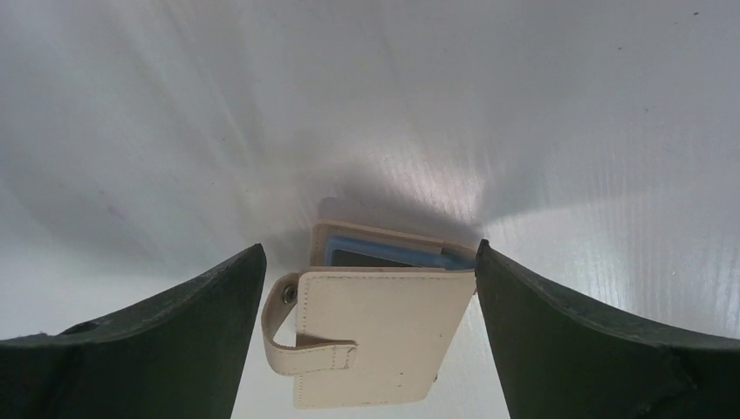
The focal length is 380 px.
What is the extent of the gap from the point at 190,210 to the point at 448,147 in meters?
0.131

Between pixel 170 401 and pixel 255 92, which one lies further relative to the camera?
pixel 255 92

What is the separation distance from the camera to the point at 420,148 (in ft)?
0.480

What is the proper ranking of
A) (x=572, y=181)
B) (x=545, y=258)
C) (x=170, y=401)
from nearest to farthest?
(x=170, y=401) → (x=572, y=181) → (x=545, y=258)

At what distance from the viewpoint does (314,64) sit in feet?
0.446

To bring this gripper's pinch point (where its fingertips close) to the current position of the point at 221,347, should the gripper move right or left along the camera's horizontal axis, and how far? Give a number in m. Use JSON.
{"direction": "left", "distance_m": 0.041}

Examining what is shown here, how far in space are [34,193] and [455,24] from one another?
23.3cm

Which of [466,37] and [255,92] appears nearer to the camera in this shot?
[466,37]

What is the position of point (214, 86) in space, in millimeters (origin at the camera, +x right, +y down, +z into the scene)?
(-63, -49, 148)

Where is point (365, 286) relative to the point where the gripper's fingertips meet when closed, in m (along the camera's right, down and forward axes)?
(-0.002, 0.015, 0.007)

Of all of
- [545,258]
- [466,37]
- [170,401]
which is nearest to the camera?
[170,401]

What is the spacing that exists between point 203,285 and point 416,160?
8.9 cm

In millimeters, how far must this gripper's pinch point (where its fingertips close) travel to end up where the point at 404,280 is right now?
21

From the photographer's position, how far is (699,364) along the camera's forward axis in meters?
0.048

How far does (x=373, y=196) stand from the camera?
0.163 meters

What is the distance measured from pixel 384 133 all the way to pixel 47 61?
0.476ft

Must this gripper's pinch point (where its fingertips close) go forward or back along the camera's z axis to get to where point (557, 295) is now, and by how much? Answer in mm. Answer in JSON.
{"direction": "back", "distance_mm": 56}

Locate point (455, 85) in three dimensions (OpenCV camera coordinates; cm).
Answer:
(2.9, -4.3, 13.1)

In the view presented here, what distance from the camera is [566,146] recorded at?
13.5 centimetres

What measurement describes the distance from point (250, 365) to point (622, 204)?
243mm

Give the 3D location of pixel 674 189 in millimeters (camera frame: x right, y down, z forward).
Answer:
(110, -7, 136)

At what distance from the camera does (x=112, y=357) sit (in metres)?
0.061

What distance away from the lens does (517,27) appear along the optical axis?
117 mm

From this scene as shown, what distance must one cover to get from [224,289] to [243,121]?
0.250 ft

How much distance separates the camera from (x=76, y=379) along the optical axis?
54mm

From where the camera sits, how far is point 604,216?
0.147 m

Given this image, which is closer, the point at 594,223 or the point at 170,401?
the point at 170,401
